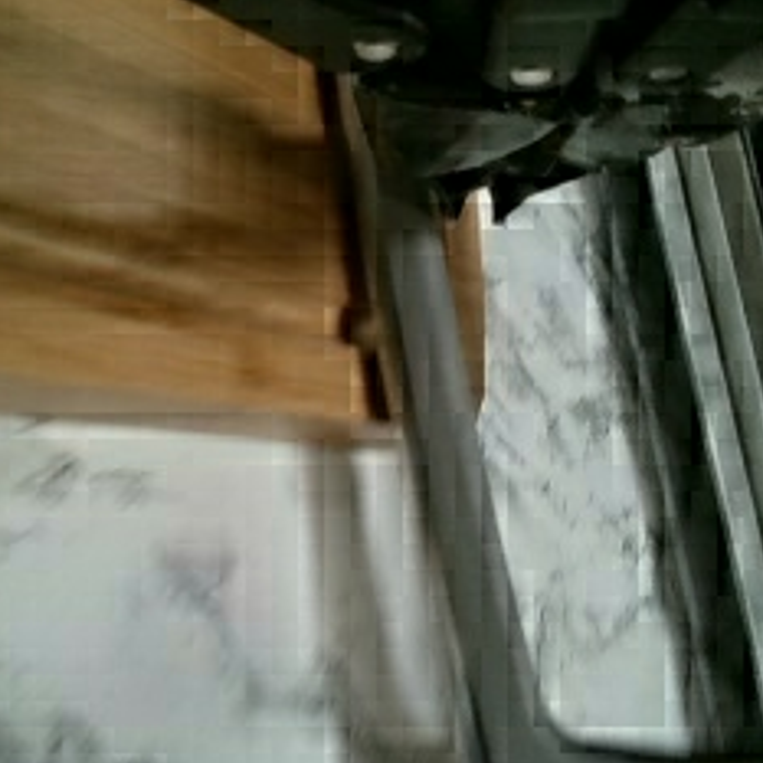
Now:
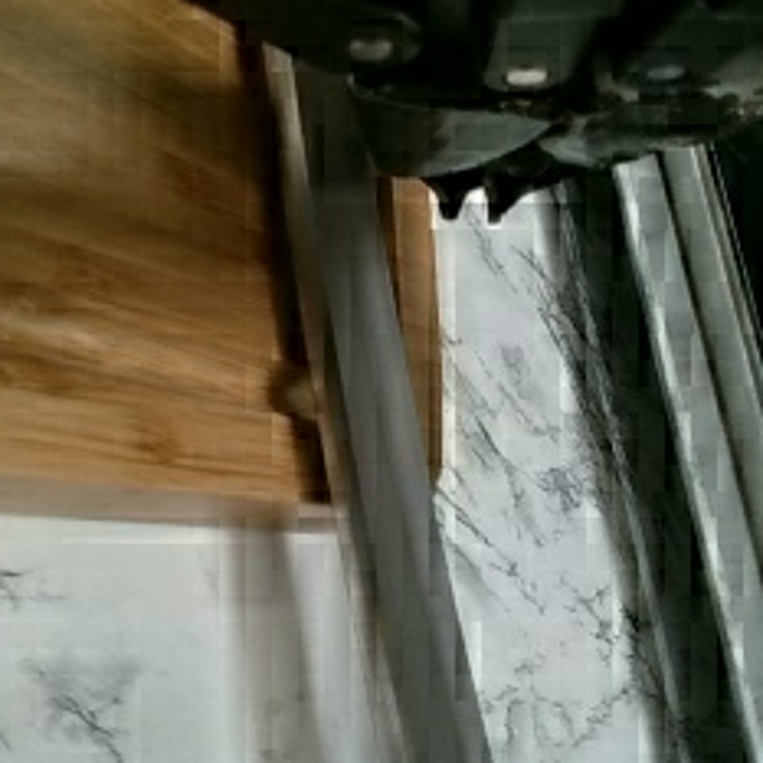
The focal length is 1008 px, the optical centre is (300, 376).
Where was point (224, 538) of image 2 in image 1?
[305, 452]
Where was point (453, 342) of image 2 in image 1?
[494, 281]
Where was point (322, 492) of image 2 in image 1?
[383, 413]
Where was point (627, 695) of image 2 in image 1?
[649, 606]
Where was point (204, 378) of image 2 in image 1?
[290, 316]
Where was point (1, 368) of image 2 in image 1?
[137, 308]
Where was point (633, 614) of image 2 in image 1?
[658, 533]
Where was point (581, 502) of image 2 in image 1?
[609, 428]
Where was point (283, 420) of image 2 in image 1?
[352, 351]
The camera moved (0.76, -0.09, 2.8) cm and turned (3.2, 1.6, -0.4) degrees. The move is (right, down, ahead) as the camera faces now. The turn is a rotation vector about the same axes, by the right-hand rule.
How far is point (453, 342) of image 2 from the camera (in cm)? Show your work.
Match in image 1: (494, 281)
Lens distortion: small
Without the rotation = (494, 281) rotated by (-3.2, -1.6, 0.4) degrees = (465, 339)
Parallax in x = 465 - 453 = 12 px
Pixels from centre = 465 - 300 = 165 px
Depth = (focal length * move right - pixels from centre * move ahead) / parallax = (1008 * 0.76 - 165 * 2.8) / 12 = (766.08 - 462) / 12 = 304.08 / 12 = 25.3 cm
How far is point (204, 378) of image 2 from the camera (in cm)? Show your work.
Match in image 1: (290, 316)
Lens distortion: small
Without the rotation = (290, 316) rotated by (-3.2, -1.6, 0.4) degrees = (262, 372)
Parallax in x = 262 - 204 = 58 px
Pixels from centre = 262 - 300 = -38 px
Depth = (focal length * move right - pixels from centre * move ahead) / parallax = (1008 * 0.76 - (-38) * 2.8) / 58 = (766.08 - (-106.4)) / 58 = 872.48 / 58 = 15.0 cm
